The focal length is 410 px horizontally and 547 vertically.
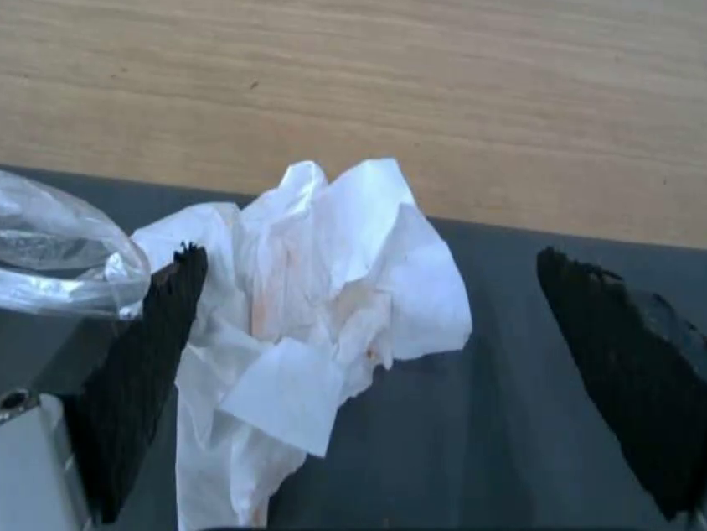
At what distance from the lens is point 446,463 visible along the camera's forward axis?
11.9 cm

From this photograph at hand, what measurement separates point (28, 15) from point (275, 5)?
11.3 cm

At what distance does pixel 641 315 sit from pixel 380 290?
0.203 ft

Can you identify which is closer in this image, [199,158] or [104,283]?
[104,283]

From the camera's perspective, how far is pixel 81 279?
0.074 m

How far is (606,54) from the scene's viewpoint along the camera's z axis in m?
0.255

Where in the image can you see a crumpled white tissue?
(317, 330)

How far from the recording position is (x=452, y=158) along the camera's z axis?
0.601 ft

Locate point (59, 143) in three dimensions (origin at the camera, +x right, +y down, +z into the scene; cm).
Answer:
(-10.8, -3.4, 14.7)

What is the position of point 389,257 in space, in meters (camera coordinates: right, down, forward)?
(0.010, -0.002, 0.118)

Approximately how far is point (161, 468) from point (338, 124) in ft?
0.401

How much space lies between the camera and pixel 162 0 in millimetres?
200

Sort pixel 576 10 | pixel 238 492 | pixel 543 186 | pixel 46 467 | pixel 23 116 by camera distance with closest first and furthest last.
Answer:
pixel 46 467, pixel 238 492, pixel 23 116, pixel 543 186, pixel 576 10

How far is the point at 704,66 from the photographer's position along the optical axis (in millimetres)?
273

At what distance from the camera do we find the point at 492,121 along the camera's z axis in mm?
201

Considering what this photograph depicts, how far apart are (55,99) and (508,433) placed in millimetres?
190

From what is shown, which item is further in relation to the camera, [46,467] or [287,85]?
[287,85]

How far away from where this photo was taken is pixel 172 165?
15.2 cm
